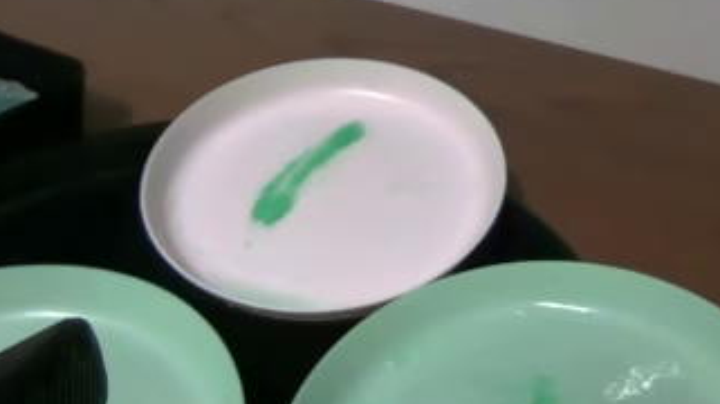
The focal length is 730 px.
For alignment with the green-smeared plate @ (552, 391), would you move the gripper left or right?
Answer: Going by the photo, right.
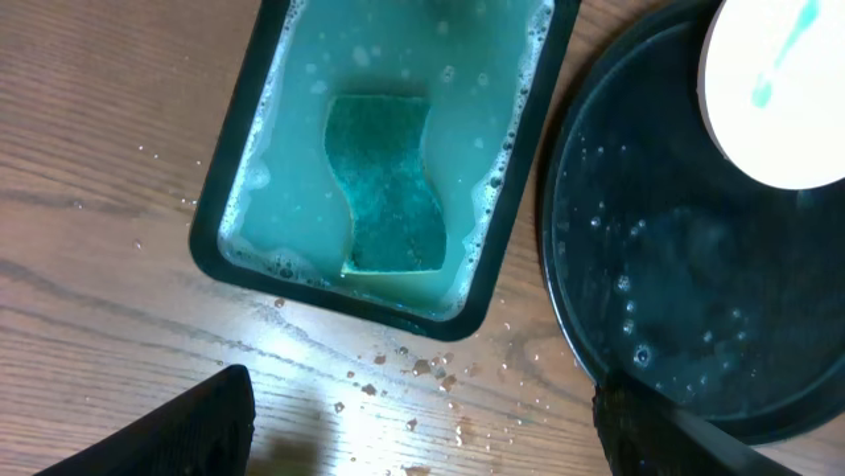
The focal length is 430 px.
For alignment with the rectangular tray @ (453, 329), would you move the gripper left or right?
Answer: Going by the photo, right.
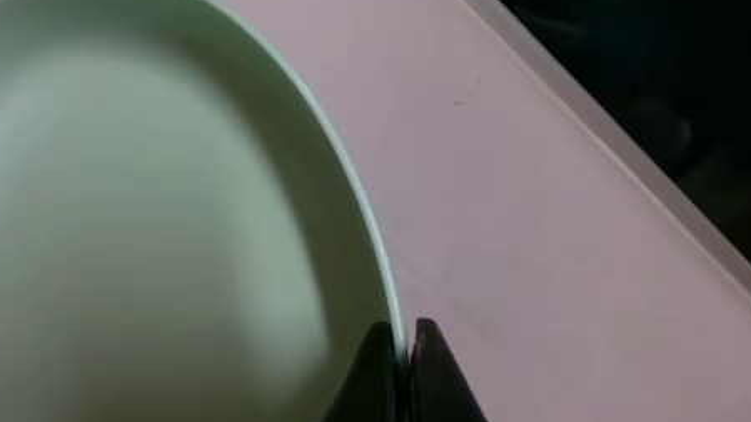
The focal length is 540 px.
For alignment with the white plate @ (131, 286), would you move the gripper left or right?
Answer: Going by the photo, left.
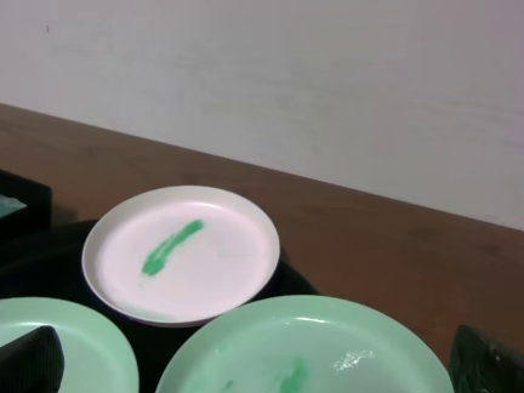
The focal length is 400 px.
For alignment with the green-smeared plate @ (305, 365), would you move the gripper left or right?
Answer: Going by the photo, right.
